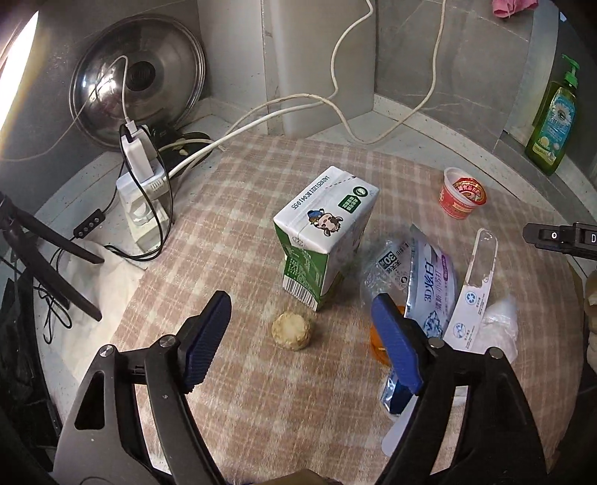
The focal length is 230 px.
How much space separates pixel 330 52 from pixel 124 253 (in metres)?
0.449

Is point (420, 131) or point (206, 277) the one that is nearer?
point (206, 277)

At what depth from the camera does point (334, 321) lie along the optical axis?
0.197m

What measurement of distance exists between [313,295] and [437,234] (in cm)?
18.8

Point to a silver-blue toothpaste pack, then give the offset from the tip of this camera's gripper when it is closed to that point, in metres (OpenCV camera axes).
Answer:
[433, 284], offset (0.108, 0.004, 0.029)

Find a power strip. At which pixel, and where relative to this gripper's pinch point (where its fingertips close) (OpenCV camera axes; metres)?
(144, 202), offset (-0.187, -0.076, 0.100)

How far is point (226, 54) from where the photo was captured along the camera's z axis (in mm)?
328

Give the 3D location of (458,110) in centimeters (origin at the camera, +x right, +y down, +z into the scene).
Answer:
(33.5, -26.4, 34.6)

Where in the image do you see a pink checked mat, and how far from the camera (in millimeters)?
(231, 231), 256 millimeters

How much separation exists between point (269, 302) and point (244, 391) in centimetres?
8.7

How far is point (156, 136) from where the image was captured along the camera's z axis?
354 millimetres

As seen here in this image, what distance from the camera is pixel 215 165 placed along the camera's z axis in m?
0.335

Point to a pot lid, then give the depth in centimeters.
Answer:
(138, 78), 26.9 centimeters

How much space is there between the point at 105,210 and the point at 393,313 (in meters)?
0.419

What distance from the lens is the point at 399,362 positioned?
75mm

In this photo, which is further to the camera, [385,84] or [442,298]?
[385,84]

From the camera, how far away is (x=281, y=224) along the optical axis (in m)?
0.131

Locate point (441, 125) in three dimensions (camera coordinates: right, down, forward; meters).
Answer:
(0.310, -0.239, 0.388)

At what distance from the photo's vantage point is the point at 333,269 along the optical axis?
148mm

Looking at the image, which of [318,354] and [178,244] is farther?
[178,244]

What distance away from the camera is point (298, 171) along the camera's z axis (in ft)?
1.052

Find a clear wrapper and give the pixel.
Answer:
(384, 269)

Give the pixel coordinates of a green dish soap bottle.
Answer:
(554, 119)
